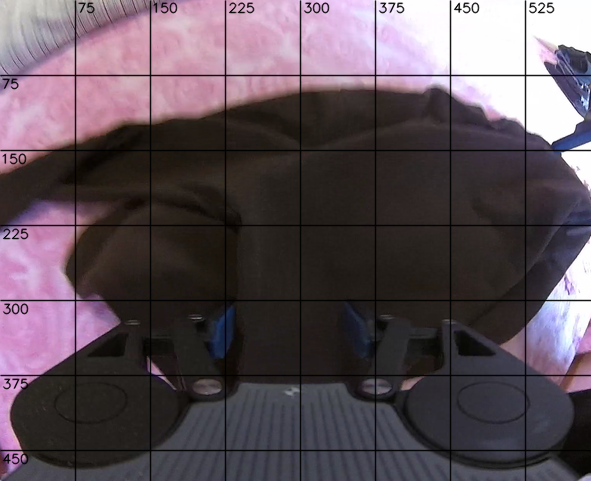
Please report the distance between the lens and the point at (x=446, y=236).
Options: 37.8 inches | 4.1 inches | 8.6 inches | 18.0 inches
8.6 inches
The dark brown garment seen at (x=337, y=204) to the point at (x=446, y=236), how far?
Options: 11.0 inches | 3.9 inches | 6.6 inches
3.9 inches
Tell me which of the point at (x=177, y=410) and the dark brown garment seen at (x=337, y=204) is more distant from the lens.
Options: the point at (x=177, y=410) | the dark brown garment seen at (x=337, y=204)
the dark brown garment seen at (x=337, y=204)
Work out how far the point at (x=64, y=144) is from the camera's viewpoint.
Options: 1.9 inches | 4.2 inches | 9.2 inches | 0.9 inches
9.2 inches
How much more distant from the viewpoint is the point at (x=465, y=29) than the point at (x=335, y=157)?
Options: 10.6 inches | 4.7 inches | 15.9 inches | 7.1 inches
10.6 inches
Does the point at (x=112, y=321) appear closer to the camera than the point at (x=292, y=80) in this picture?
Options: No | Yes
Yes
